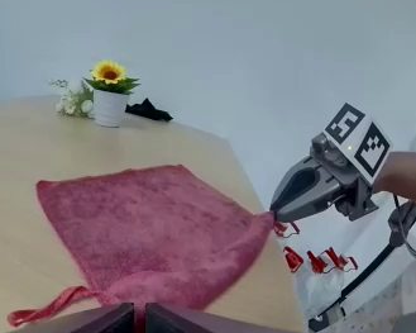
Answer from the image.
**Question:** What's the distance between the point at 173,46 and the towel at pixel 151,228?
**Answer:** About 92.3 centimeters.

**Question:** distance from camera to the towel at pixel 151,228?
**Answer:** 18.9 centimeters, roughly.

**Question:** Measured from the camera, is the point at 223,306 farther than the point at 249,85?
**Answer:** No

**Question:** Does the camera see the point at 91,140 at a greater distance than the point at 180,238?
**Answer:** Yes

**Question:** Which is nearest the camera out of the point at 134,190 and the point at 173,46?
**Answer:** The point at 134,190 is closest.

